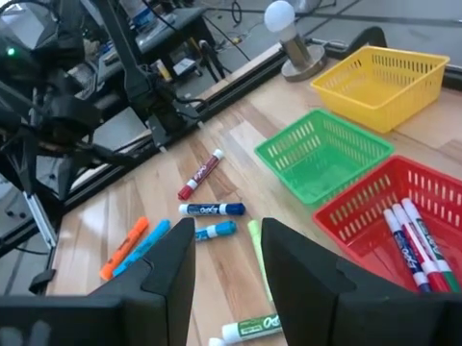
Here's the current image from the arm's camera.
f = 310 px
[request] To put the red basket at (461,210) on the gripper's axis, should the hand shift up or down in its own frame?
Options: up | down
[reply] down
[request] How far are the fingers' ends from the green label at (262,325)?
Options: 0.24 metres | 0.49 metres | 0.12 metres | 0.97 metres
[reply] 0.24 metres
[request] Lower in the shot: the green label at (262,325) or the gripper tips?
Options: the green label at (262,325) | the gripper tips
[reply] the green label at (262,325)
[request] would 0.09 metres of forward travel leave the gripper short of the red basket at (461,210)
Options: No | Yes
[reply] Yes
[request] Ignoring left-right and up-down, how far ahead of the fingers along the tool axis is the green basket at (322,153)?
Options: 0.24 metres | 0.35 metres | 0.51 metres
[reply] 0.35 metres
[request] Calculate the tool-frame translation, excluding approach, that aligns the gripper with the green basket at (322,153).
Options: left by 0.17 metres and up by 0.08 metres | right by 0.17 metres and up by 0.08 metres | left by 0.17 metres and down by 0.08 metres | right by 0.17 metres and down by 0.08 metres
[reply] right by 0.17 metres and down by 0.08 metres
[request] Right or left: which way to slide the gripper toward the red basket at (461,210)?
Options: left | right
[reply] right
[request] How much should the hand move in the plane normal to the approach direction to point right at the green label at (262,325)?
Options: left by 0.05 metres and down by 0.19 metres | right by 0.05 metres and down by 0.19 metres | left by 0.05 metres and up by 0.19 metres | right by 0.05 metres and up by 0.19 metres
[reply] right by 0.05 metres and down by 0.19 metres
